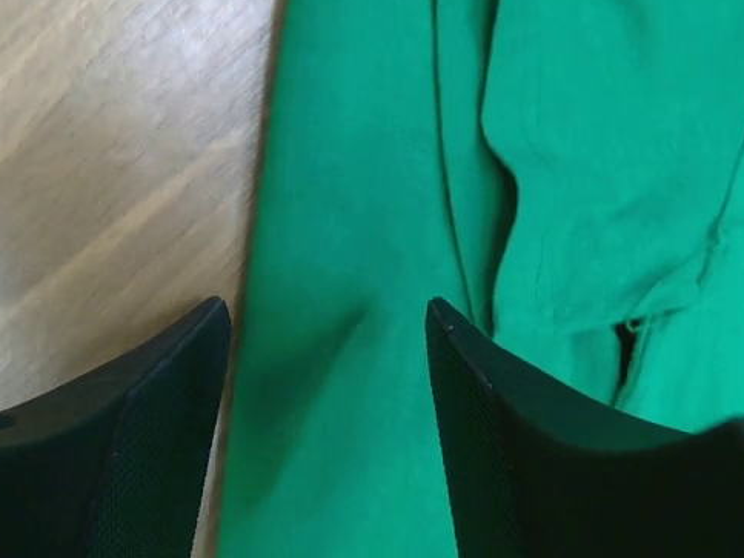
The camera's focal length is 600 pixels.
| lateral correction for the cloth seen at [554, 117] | Right |
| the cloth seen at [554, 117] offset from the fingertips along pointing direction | 6.2 centimetres |
